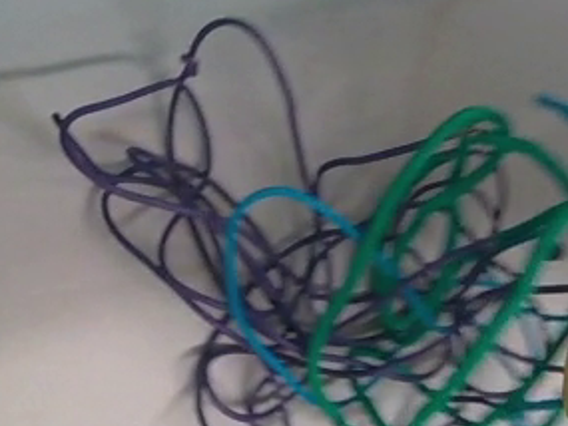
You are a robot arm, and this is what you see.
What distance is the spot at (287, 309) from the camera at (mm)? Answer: 207 mm
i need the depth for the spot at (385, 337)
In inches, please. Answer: 8.6 in
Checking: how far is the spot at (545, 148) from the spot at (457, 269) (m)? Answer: 0.068 m
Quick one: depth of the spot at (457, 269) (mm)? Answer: 226 mm
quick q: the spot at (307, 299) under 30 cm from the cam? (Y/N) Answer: Y
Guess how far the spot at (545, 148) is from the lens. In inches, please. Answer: 10.6 in
